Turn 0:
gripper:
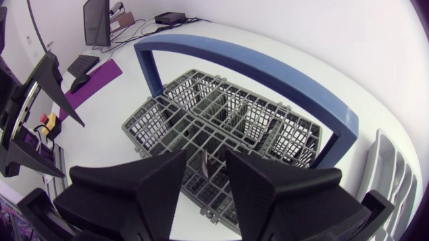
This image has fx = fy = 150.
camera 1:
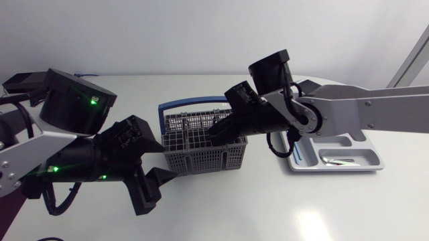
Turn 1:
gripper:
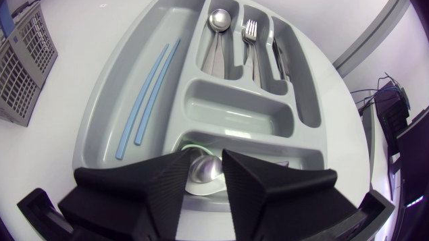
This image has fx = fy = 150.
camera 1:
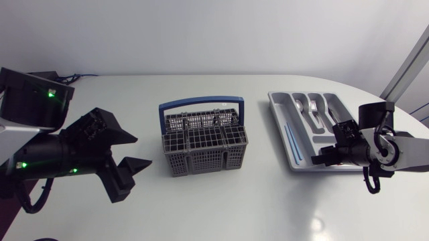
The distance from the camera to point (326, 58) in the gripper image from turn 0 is 44 centimetres.
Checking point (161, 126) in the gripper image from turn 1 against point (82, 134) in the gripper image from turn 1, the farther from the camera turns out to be point (161, 126) in the gripper image from turn 1.
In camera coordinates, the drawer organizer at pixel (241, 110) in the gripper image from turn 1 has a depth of 18 centimetres.
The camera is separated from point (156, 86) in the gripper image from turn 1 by 17 centimetres.
